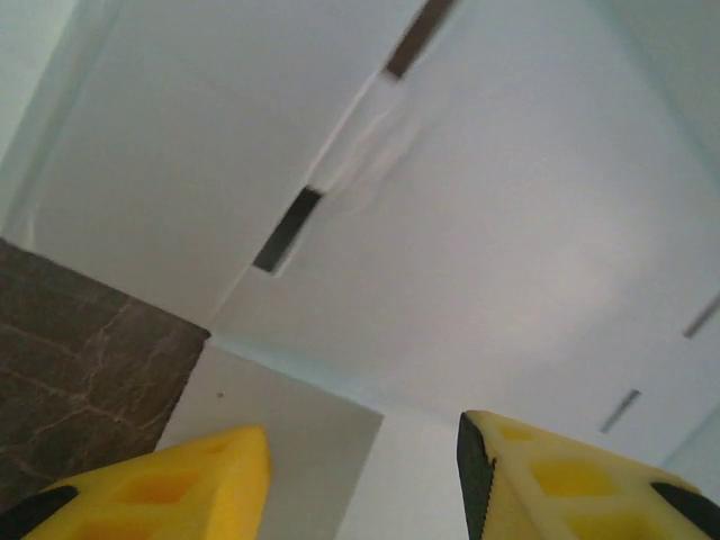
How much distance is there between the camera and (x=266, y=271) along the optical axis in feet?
0.324

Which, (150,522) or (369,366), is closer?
(150,522)

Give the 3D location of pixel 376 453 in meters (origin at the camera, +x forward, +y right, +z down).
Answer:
(0.121, 0.006, 0.050)

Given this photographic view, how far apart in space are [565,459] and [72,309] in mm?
92

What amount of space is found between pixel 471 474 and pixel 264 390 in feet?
0.152

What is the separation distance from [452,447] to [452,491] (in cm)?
1.5

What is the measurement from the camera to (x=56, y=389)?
8.4cm

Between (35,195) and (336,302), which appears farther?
(336,302)

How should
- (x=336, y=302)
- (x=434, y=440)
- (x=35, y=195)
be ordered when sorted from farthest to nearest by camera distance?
(x=434, y=440), (x=336, y=302), (x=35, y=195)

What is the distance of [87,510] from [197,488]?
14 millimetres

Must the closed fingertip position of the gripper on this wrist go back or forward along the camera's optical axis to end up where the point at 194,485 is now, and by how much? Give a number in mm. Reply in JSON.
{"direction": "back", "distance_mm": 27}

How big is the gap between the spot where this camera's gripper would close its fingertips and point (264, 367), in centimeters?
2.5

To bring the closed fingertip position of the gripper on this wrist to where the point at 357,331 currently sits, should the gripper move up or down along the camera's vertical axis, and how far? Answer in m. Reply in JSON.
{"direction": "up", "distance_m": 0.020}

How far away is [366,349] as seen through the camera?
0.113 meters

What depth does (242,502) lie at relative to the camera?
0.078 meters

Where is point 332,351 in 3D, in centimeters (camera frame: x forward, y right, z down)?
(11.0, -0.5, 2.0)

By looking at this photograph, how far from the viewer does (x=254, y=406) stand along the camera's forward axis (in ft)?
0.323

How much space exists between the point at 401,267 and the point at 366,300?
1.2 cm

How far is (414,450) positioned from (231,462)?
69mm

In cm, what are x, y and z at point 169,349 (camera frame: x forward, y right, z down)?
(9.3, -3.9, 1.7)

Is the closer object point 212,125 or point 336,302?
point 212,125

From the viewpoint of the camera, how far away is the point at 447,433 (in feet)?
0.433

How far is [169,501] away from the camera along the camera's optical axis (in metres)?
0.071

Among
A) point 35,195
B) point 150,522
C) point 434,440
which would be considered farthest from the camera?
point 434,440

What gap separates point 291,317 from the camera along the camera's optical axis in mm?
104

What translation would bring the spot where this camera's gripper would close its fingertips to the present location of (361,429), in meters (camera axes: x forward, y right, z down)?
(0.012, 0.001, 0.003)

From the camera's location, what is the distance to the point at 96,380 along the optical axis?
0.286 feet
